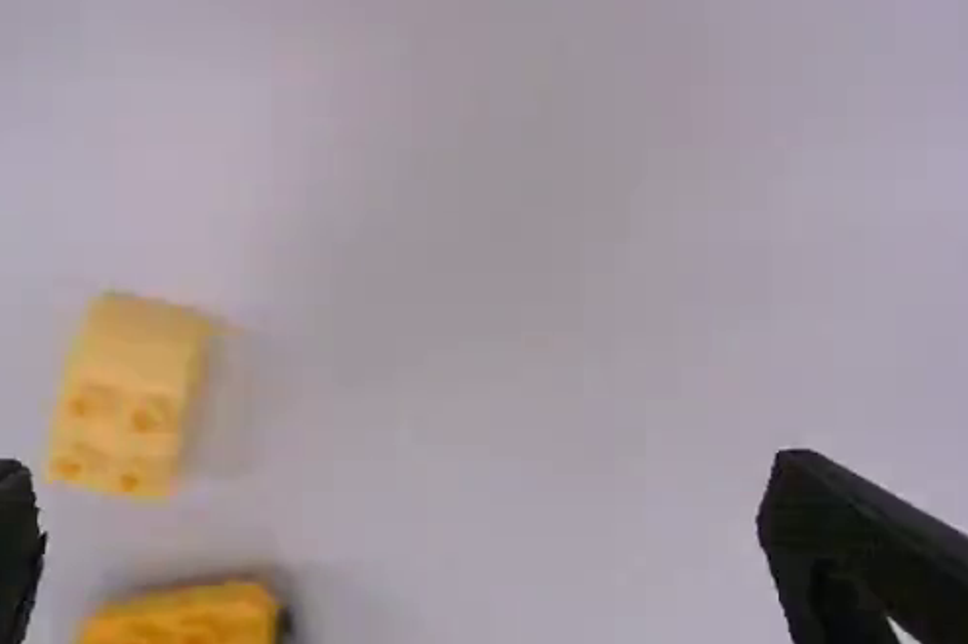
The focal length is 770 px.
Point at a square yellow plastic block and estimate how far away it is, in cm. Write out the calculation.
Location: (137, 352)
Edge pixels: (102, 491), (154, 301)
Size in pixels = √((154 - 102)² + (491 - 301)²) = 197 px
Physical size ≈ 4.9 cm
Distance = focal length · physical size / size in pixels = 770 · 4.9 / 197 = 19.2 cm
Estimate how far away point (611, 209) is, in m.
0.207
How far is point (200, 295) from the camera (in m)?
0.209
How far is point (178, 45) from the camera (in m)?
0.202
